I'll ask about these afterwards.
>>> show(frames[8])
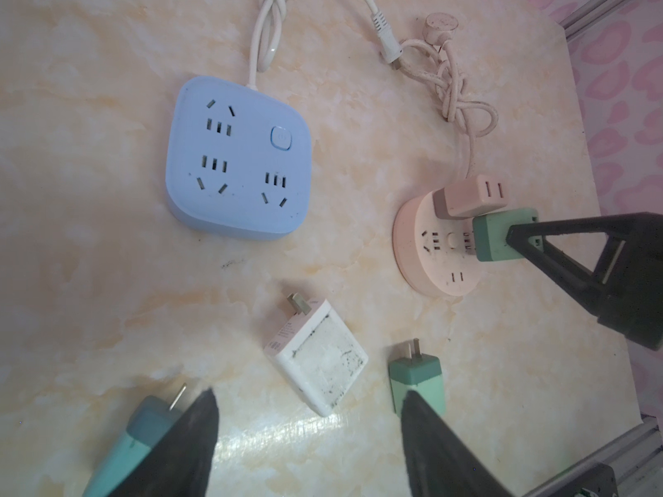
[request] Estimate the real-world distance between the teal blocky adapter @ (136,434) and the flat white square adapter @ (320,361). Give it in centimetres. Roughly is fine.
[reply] 11 centimetres
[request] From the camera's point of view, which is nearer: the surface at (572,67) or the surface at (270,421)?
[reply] the surface at (270,421)
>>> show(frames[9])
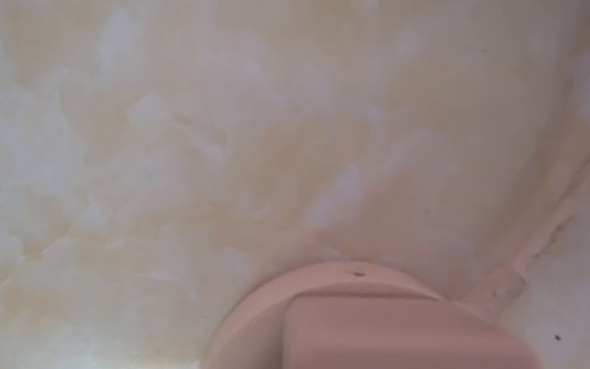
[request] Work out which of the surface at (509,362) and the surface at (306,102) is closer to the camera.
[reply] the surface at (509,362)
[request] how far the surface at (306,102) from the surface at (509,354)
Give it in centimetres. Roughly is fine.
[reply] 9 centimetres
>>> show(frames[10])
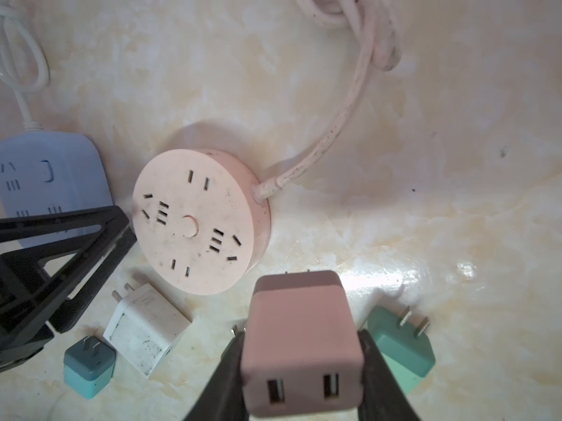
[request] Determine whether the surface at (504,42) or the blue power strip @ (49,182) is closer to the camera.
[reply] the surface at (504,42)
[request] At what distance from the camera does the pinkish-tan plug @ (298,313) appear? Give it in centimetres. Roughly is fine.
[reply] 8 centimetres
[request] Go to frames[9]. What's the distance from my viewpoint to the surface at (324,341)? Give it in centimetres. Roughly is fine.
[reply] 7 centimetres
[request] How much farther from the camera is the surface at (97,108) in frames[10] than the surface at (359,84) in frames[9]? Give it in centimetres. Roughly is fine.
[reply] 8 centimetres
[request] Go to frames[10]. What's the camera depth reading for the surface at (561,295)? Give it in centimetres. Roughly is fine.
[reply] 13 centimetres
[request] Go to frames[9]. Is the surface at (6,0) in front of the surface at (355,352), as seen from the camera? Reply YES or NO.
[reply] NO
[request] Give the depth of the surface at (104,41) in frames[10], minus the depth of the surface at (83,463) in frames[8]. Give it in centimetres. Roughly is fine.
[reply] 6 centimetres
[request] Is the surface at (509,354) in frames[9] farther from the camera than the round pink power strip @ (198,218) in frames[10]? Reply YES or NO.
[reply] NO
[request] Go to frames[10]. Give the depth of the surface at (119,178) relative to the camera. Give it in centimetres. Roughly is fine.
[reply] 22 centimetres
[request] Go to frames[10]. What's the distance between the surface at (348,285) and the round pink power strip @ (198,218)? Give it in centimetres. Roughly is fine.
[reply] 12 centimetres
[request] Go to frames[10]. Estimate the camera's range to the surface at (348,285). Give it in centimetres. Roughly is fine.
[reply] 17 centimetres
